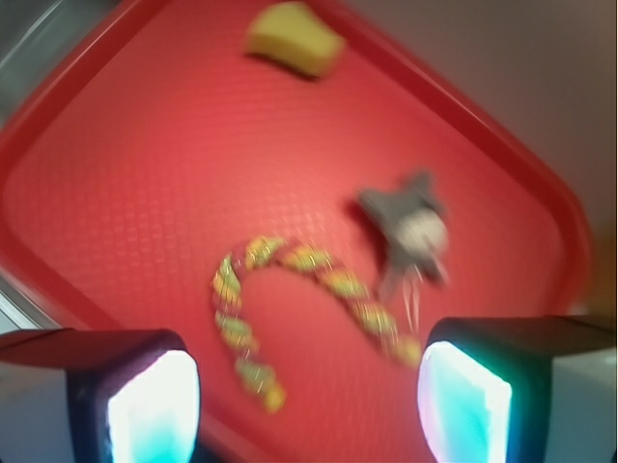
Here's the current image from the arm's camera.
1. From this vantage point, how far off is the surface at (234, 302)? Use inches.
approx. 8 in
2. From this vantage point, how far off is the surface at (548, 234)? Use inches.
approx. 10 in
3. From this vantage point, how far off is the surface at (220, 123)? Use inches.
approx. 9 in
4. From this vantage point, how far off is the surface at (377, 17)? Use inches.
approx. 10 in
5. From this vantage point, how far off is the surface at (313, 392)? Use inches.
approx. 8 in
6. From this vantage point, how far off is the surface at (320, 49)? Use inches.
approx. 9 in
